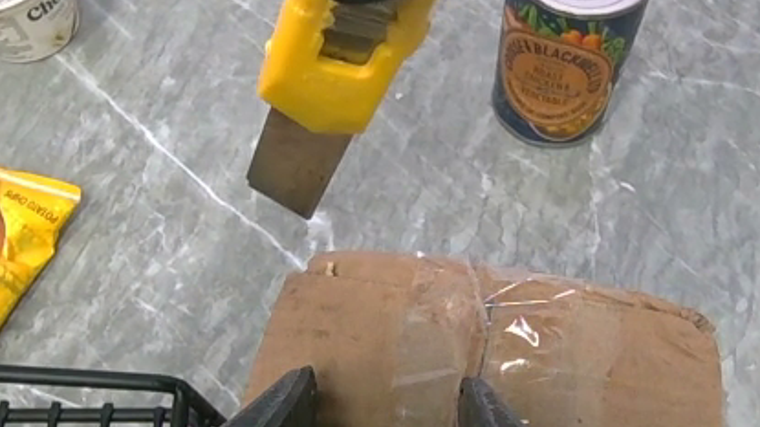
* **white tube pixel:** no white tube in this image
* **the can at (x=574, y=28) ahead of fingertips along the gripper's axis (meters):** 0.247
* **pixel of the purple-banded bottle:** not in view
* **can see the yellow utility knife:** yes
